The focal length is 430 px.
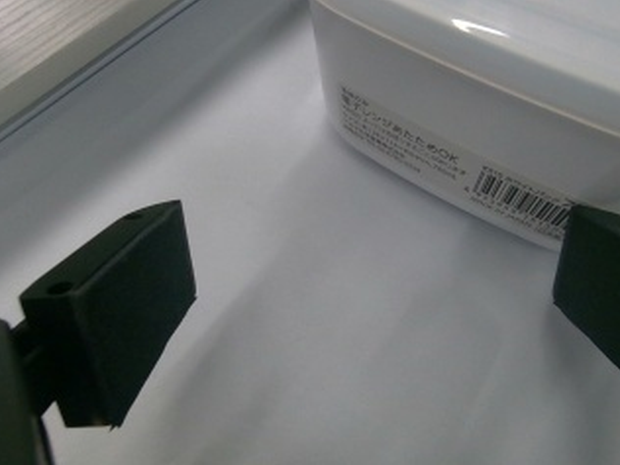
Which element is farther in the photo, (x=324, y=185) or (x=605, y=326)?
(x=324, y=185)

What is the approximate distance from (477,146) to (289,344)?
0.231 ft

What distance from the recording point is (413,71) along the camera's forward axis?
0.269 feet

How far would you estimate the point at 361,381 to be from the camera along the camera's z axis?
0.11 metres

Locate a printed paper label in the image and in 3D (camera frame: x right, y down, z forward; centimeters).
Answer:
(438,155), at (3.4, -2.0, 11.1)

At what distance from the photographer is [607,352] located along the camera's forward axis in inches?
3.09

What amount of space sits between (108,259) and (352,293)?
0.07 meters

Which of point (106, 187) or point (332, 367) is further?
point (106, 187)

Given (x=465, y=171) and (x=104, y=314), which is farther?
(x=465, y=171)

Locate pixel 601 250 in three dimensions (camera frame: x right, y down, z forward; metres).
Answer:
(0.057, 0.003, 0.078)

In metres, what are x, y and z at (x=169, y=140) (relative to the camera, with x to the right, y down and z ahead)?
(-0.048, -0.032, 0.150)

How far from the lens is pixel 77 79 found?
162mm

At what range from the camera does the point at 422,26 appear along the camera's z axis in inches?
2.88

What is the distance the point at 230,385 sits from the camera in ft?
0.37

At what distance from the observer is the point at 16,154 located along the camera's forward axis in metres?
0.15

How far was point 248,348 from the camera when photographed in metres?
0.12

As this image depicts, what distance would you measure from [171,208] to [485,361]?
86mm

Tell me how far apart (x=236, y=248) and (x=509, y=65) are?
8.8 cm
